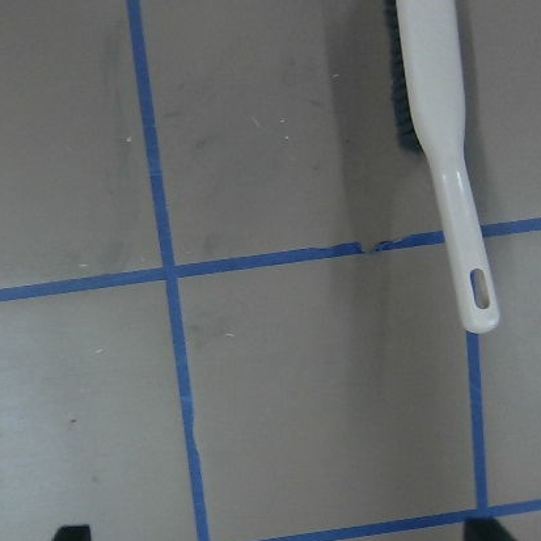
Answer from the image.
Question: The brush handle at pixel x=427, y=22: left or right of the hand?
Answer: right

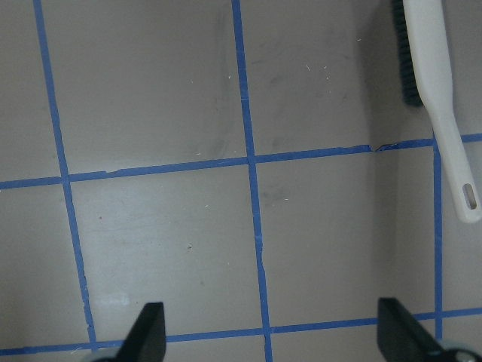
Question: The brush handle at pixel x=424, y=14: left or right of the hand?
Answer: right

